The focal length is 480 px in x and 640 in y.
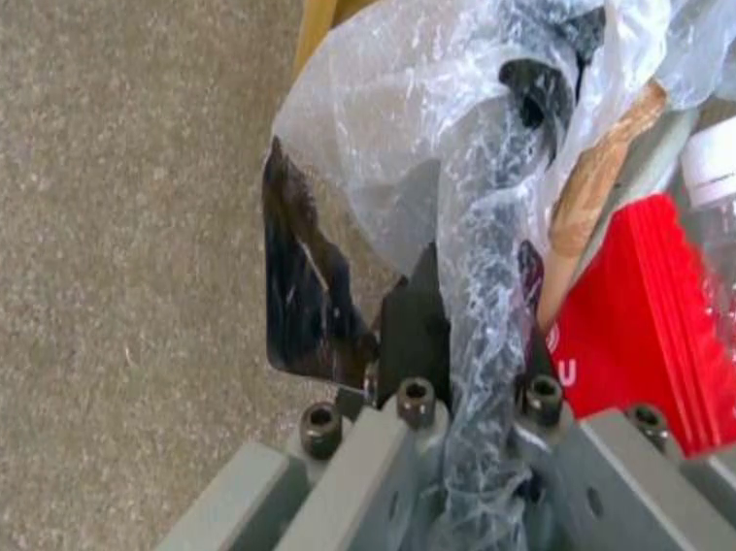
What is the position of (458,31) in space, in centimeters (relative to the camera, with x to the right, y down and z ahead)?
(2.3, -4.7, 11.9)

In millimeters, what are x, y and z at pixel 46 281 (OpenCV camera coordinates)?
(-184, 3, 283)

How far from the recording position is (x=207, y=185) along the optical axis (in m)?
0.316

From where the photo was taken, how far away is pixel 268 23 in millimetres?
346

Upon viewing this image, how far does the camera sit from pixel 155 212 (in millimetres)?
305

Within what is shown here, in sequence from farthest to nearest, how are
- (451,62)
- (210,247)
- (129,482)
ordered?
(210,247) > (129,482) > (451,62)

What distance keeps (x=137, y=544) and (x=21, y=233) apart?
0.490ft

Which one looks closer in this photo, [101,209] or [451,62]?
[451,62]

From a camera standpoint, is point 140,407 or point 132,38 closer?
point 140,407

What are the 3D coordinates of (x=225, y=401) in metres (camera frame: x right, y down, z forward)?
(-0.087, 0.058, 0.297)

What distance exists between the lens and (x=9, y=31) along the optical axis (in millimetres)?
301

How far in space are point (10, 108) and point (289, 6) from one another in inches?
7.13

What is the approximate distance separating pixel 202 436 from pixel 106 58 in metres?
0.190

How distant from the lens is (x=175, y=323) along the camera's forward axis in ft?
0.974

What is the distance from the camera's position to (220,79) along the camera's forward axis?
1.085 ft

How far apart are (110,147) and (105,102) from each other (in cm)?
2.3

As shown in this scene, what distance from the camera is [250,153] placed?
1.072ft

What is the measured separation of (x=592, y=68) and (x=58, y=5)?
0.331 m

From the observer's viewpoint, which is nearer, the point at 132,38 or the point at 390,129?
the point at 390,129

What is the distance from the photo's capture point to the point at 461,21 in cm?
11.9

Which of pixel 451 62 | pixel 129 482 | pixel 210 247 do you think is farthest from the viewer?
pixel 210 247

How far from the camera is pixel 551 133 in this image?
11.3cm

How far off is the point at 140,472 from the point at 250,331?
0.283 ft
